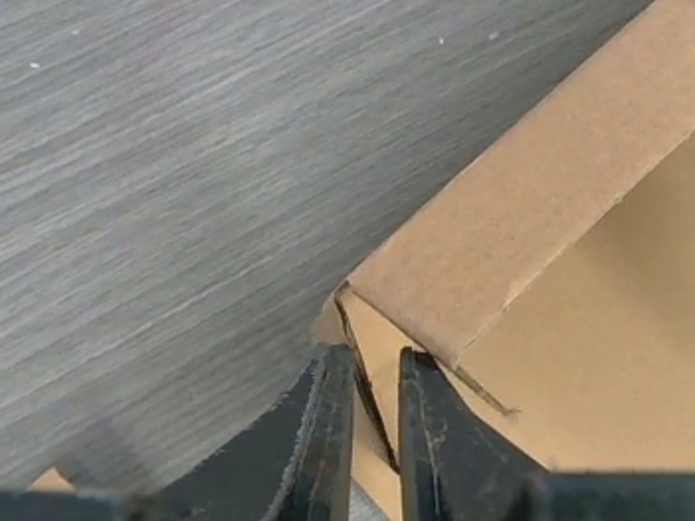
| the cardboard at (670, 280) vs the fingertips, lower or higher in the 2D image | Higher |
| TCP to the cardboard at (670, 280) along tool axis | 11 cm |
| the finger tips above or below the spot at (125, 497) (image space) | Above |
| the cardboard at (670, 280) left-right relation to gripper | Right |
